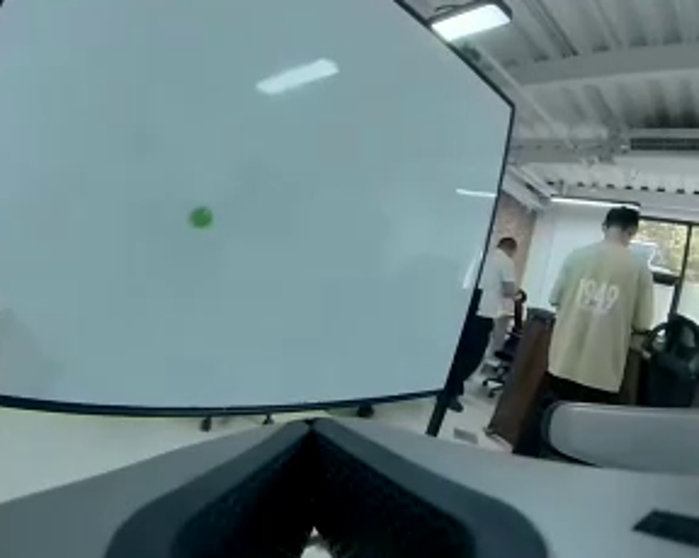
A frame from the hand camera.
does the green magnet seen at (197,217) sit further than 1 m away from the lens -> no
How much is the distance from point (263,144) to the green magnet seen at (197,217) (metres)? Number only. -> 0.163
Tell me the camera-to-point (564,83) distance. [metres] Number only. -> 2.528
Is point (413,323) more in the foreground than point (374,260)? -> no
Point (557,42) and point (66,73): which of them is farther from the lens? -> point (557,42)
